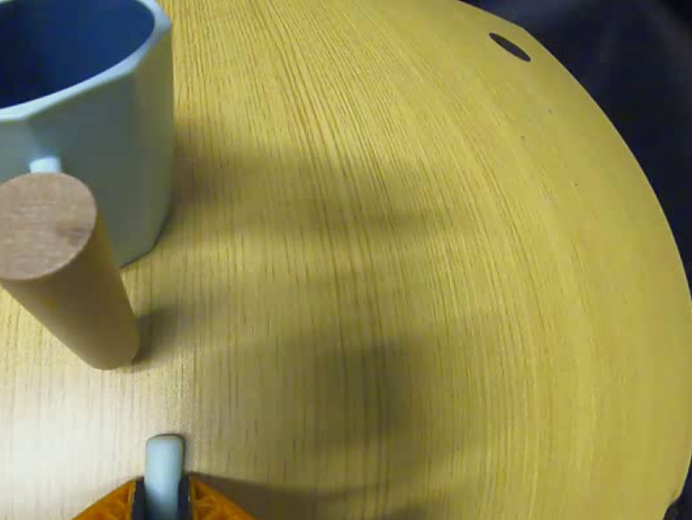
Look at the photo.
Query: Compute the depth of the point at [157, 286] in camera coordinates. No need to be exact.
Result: I'd estimate 0.14 metres.
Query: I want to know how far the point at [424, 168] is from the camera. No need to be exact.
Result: Approximately 0.22 metres.
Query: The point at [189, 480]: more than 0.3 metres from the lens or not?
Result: nope
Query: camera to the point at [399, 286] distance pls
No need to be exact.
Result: The camera is 0.18 metres from the point at [399, 286].
